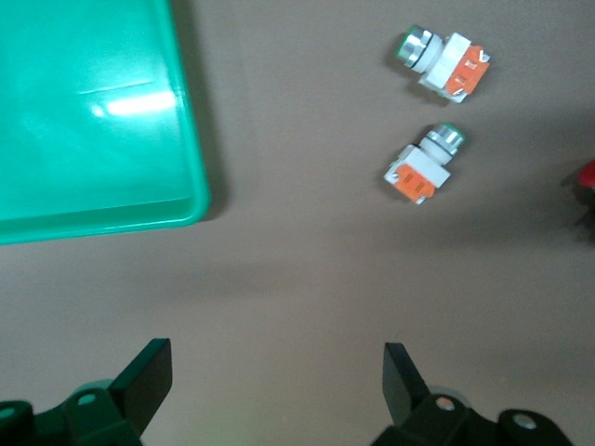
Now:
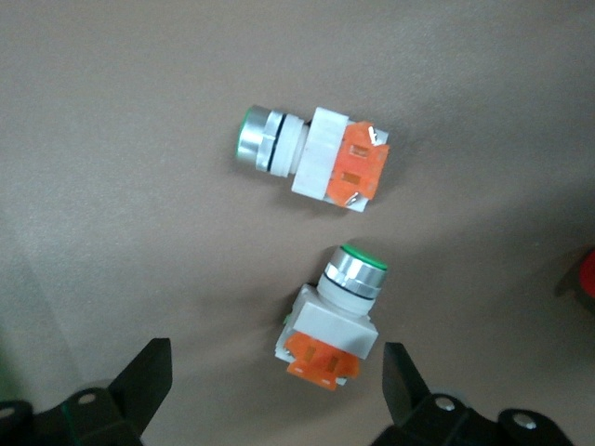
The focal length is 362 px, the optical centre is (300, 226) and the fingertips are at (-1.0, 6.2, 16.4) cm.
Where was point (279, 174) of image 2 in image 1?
[417, 70]
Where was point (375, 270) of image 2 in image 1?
[458, 138]
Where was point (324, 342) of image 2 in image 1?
[419, 173]
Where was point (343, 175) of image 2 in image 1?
[458, 76]
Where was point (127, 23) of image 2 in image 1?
out of view
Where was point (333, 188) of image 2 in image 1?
[449, 83]
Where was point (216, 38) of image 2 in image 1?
out of view
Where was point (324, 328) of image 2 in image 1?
[421, 165]
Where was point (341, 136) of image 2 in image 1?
[463, 52]
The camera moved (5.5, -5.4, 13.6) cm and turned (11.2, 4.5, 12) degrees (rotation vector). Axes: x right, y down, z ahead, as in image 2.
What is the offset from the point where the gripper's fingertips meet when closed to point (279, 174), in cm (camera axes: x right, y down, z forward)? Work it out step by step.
Match in image 1: (417, 70)
Lens distortion: small
Corrected for the turn = (417, 70) rotated by (-11.2, -4.5, -12) degrees = (355, 134)
Parallax in x = 355 - 279 = 76 px
Pixels from centre = 355 - 300 = 55 px
Depth = (focal length * move right - pixels from centre * move ahead) / parallax = (362 * 5.5 - 55 * 13.6) / 76 = (1991 - 748) / 76 = 1243 / 76 = 16.4 cm
Right of the camera = (x - centre x) * depth / focal length = (279 - 300) * 16.4 / 362 = -1.0 cm
Down from the camera = (y - centre y) * depth / focal length = (174 - 226) * 16.4 / 362 = -2.4 cm
From the fingertips = (right, down, depth) - fingertips = (-1.0, -2.4, 16.4) - (-1.0, 6.2, 16.4) = (0.0, -8.6, 0.0) cm
Between the fingers? no
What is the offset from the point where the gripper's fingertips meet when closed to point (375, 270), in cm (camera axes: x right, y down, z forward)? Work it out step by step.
Match in image 1: (458, 138)
Lens distortion: small
Corrected for the turn = (458, 138) rotated by (-11.2, -4.5, -12) degrees = (408, 186)
Parallax in y = 186 - 270 = -84 px
Pixels from centre = 186 - 226 = -40 px
Depth = (focal length * move down - pixels from centre * move ahead) / parallax = (362 * (-5.4) - (-40) * 13.6) / (-84) = (-1954.8 - (-544)) / (-84) = -1410.8 / (-84) = 16.8 cm
Right of the camera = (x - centre x) * depth / focal length = (375 - 300) * 16.8 / 362 = 3.5 cm
Down from the camera = (y - centre y) * depth / focal length = (270 - 226) * 16.8 / 362 = 2.0 cm
From the fingertips = (right, down, depth) - fingertips = (3.5, 2.0, 16.8) - (-1.0, 6.2, 16.4) = (4.5, -4.2, 0.4) cm
Between the fingers? no
